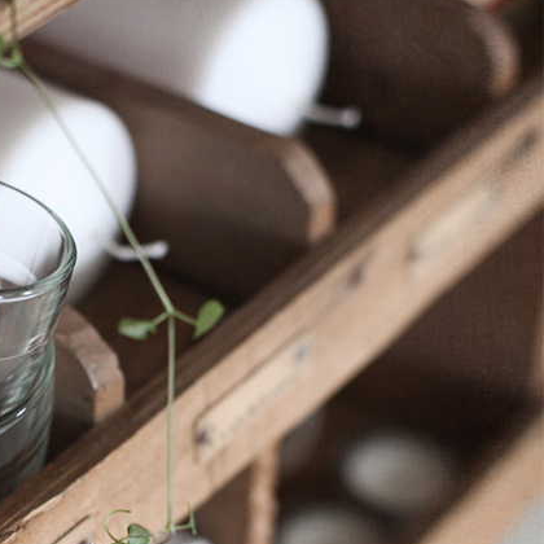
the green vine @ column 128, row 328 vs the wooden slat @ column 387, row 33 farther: wooden slat
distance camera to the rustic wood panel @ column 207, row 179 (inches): 34
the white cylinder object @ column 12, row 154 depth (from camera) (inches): 32
